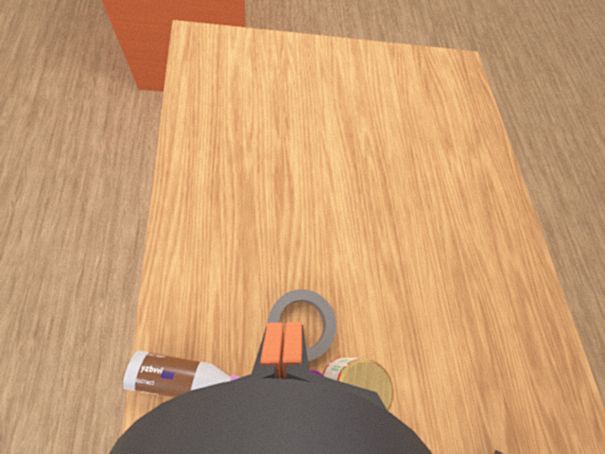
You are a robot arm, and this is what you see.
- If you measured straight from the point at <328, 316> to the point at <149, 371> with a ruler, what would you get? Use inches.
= 10.5
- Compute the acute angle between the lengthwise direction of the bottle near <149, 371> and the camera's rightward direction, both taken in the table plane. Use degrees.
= 10
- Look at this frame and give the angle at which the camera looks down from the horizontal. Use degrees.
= 67
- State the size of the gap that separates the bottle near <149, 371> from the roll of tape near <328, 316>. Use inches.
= 2.5
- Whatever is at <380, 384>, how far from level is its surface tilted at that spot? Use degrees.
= 0
